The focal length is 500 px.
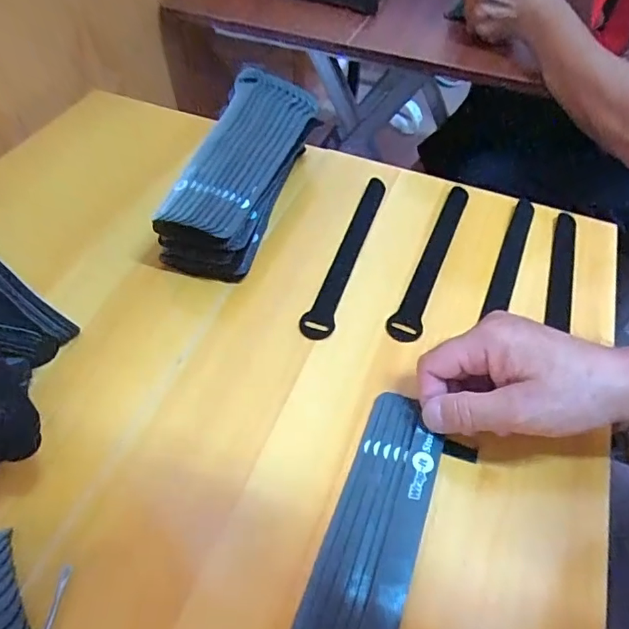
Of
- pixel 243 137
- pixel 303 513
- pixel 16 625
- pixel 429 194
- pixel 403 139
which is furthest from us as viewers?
pixel 403 139

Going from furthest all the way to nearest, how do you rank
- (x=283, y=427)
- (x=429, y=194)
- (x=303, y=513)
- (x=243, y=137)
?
(x=429, y=194), (x=243, y=137), (x=283, y=427), (x=303, y=513)

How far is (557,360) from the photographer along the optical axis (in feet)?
0.94

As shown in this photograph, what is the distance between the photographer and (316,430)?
340 millimetres

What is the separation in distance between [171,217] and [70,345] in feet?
0.39

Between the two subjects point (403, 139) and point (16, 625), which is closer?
point (16, 625)

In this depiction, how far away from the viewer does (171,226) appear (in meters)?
0.38

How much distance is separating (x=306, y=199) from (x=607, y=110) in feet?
1.04

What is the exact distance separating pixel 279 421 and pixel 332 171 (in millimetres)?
292

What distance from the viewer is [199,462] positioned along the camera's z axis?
32.1cm

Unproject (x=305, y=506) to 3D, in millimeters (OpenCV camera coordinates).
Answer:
(-6, 119, 311)

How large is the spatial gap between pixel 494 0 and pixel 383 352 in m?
0.48

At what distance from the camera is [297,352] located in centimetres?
37.4

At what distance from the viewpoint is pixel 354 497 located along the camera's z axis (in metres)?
0.31

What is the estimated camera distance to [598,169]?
0.63m

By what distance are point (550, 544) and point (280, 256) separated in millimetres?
293

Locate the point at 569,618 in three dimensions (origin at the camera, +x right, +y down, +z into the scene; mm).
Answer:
(145, 173, 285)

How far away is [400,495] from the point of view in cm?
30.5

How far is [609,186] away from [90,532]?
26.75 inches

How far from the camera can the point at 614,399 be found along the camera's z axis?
0.28m

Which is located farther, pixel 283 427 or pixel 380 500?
pixel 283 427

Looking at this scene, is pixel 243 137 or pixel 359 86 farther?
pixel 359 86

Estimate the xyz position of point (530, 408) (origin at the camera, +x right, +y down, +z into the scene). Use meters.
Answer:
(0.120, 0.052, 0.279)
